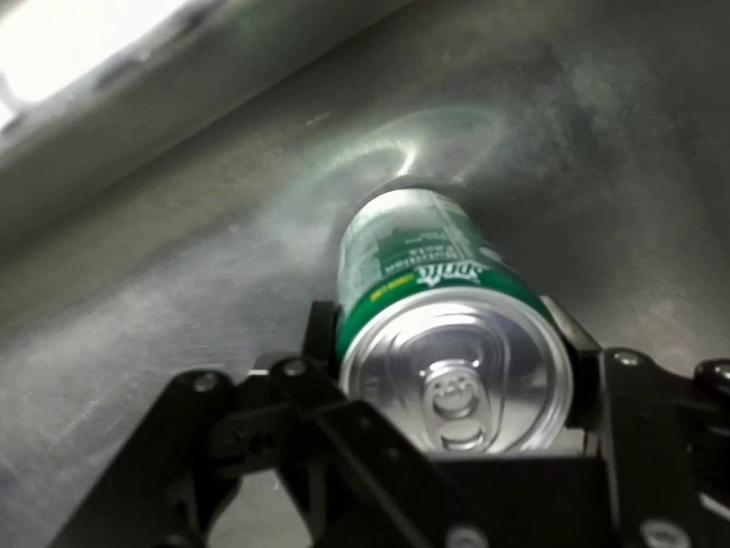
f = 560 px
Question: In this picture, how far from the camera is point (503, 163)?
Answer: That's 0.206 meters.

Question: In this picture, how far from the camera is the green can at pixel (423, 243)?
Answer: That's 0.154 meters.

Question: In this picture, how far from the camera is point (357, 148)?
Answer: That's 0.204 meters.

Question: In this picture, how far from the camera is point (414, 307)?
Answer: That's 0.130 meters.

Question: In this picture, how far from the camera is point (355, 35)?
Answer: That's 0.192 meters.

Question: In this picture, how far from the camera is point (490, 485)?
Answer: That's 0.093 meters.

